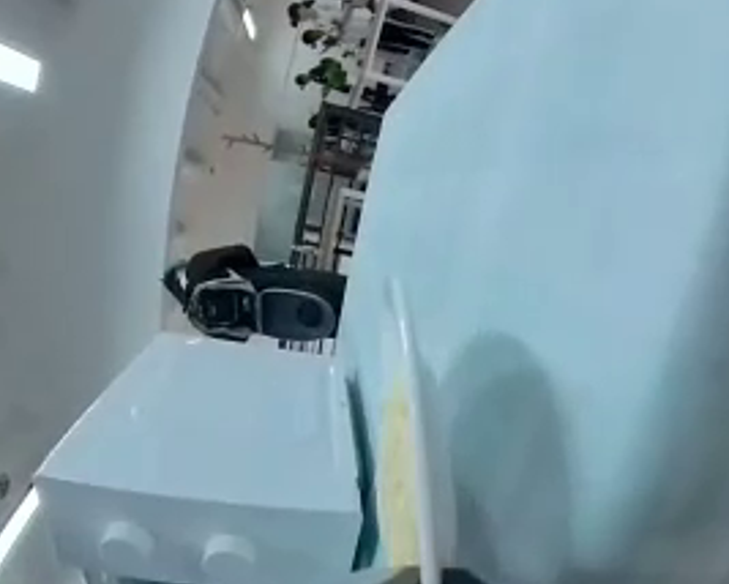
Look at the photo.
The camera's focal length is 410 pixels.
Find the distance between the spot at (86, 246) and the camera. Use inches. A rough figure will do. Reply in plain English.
It's about 143 inches away.

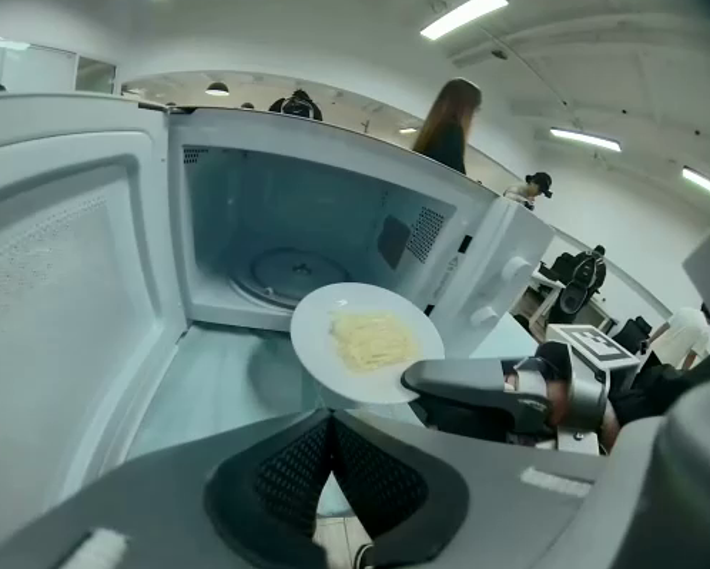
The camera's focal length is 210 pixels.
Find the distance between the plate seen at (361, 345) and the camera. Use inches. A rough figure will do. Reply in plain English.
It's about 7 inches away.

